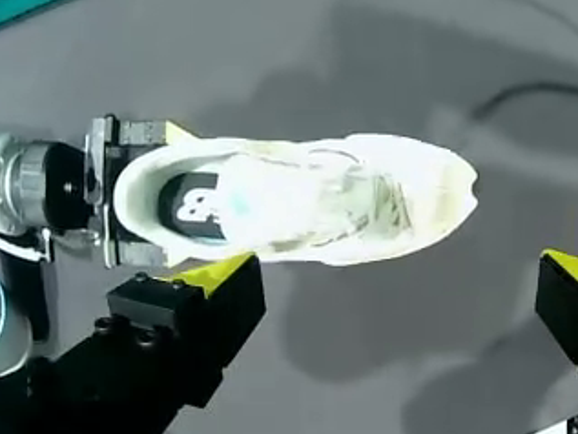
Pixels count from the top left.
Operator: Please report how much more distance separates the camera from pixel 303,305 than from pixel 237,241.
Robot: About 80 millimeters further away.
Operator: Please report how much more distance separates the camera from pixel 396,46 than from the shoe at 303,199.
Robot: About 54 millimeters further away.
Operator: Please report how much more distance separates the camera from pixel 318,285 than from pixel 427,159.
Robot: About 84 millimeters further away.
Operator: What distance is pixel 170,135 from the camera at?
Robot: Pixel 170,135 sits about 325 millimeters away.
Operator: Depth estimate for pixel 511,316, please.
Robot: The depth is 343 millimeters.
Operator: The shoe at 303,199 from pixel 237,241, distance?
Robot: I get 59 millimeters.
Operator: Kindly provide the distance between pixel 396,46 and pixel 318,285.
Robot: Roughly 239 millimeters in a straight line.
